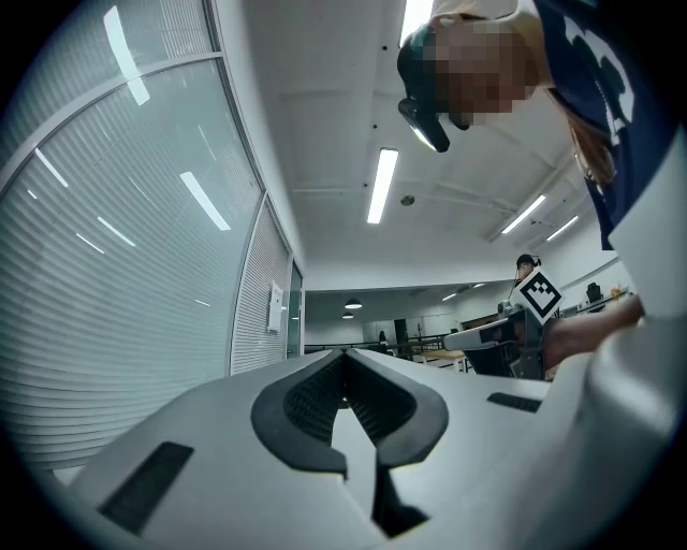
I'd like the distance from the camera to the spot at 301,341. 2682 mm
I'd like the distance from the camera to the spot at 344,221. 3544 mm
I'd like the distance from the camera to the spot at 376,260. 3546 mm
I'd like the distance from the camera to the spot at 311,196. 2847 mm
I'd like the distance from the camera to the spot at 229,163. 739 mm
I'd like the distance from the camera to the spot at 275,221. 1621 mm
